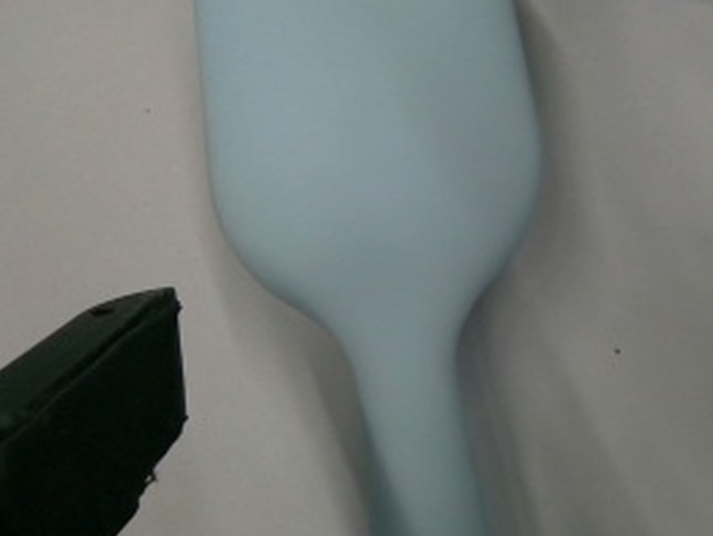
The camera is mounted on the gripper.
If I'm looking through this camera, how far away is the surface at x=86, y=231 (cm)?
It's 16.8 cm away.
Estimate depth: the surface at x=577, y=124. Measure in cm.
Approximately 16.0 cm.
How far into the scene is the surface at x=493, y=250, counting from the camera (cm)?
I'd say 12.0 cm.
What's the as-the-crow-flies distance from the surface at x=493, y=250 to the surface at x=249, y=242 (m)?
About 0.050 m apart.
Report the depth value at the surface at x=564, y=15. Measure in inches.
Approximately 6.7 in.
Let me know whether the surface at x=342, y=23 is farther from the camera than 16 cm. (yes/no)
No
